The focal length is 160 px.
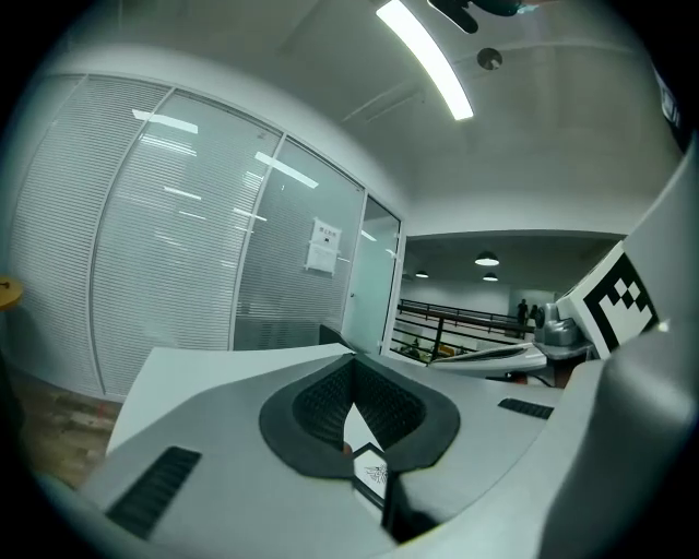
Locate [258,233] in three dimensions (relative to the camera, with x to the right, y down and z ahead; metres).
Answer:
(-0.729, -0.348, 1.202)

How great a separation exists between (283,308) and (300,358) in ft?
2.423

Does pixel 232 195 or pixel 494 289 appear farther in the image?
pixel 494 289

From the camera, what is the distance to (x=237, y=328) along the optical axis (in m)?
1.127

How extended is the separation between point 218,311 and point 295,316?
0.652 metres

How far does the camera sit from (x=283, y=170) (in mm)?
1280

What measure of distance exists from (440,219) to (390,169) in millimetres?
1134

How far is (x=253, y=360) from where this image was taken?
2.011 ft

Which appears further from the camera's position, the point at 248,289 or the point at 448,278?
the point at 448,278

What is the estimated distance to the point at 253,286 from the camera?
121.0 cm

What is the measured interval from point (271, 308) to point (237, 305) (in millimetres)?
280

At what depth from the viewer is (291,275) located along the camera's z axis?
1.423 m

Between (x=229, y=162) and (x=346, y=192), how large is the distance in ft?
4.013

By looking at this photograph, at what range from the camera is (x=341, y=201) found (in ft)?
5.724

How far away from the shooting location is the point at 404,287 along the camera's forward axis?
6.610 meters

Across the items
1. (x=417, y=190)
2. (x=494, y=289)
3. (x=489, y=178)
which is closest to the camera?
(x=489, y=178)

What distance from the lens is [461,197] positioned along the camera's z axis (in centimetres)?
212.4

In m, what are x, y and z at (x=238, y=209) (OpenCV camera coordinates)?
(-0.851, -0.519, 1.079)

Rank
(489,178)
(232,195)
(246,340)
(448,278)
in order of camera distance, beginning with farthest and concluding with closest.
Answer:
(448,278) → (489,178) → (246,340) → (232,195)

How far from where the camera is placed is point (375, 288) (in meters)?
2.315

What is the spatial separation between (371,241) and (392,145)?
179.8cm

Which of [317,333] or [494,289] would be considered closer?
[317,333]

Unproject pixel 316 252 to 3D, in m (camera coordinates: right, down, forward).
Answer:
(-0.323, -0.231, 1.577)
